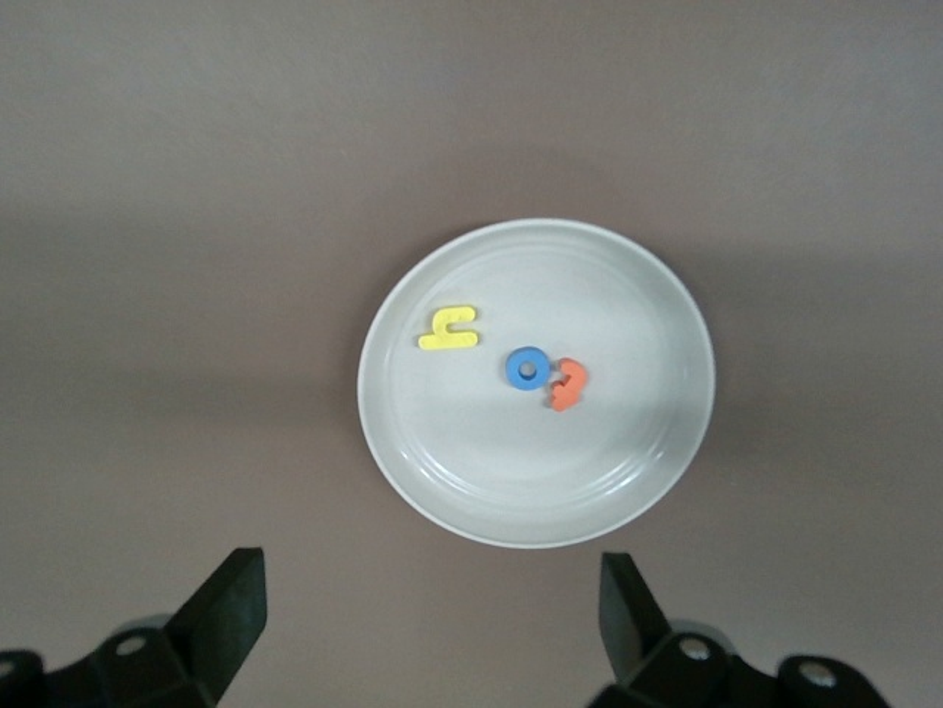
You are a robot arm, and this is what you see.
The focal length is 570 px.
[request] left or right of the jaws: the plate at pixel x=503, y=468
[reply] Right
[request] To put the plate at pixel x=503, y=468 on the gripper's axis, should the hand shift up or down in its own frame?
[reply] Down
